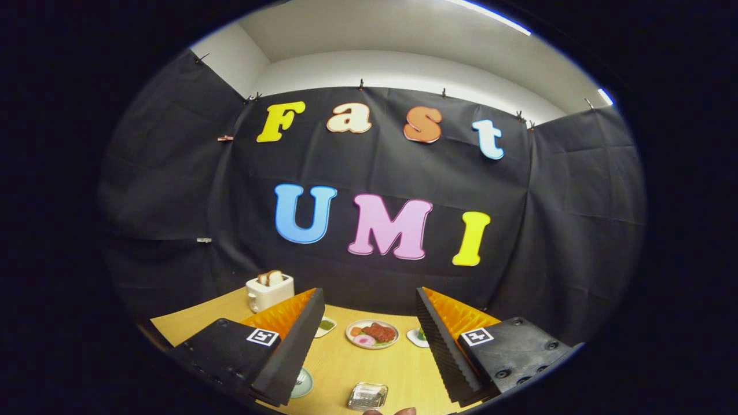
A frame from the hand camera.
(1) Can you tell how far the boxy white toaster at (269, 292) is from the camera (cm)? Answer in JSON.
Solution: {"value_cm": 60}
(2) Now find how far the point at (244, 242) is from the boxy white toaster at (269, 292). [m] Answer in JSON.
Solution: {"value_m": 0.48}
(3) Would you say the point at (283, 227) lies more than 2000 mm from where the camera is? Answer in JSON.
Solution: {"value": false}
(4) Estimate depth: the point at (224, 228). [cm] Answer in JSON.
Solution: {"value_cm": 92}
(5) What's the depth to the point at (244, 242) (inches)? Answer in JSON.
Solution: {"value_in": 36}
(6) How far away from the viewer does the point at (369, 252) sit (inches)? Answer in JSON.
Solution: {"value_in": 33}
